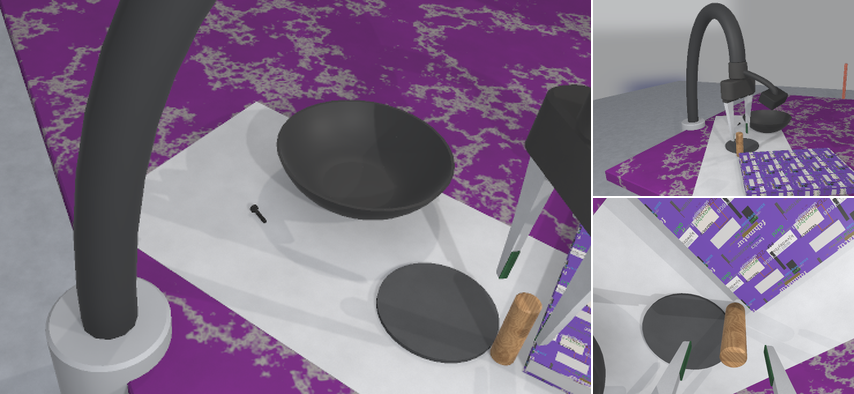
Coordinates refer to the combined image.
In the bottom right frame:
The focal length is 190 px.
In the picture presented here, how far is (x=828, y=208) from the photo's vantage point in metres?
0.128

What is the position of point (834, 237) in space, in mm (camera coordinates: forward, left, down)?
(136, -81, -42)

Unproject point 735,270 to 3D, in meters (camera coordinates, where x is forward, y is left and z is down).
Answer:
(0.152, -0.010, -0.021)

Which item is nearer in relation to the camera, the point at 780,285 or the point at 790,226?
the point at 790,226

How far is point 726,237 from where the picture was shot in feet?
0.464

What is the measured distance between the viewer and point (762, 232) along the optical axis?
0.452ft

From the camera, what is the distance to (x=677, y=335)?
0.205m

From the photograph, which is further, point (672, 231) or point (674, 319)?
point (674, 319)

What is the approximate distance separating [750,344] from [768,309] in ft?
0.158

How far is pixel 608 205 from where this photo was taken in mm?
155

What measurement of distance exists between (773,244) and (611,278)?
156 millimetres

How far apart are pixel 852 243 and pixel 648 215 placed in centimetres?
17.0

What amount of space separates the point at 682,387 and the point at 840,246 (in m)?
0.239

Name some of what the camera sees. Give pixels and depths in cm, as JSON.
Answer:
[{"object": "coaster", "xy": [685, 325], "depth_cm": 19.8}, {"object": "cylinder", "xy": [734, 337], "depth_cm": 13.7}]

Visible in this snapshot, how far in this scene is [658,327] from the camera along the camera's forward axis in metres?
0.202

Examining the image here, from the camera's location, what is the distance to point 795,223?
0.438 ft

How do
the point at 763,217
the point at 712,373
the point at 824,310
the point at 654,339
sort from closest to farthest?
the point at 763,217 → the point at 824,310 → the point at 654,339 → the point at 712,373

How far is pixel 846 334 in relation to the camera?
0.192 metres
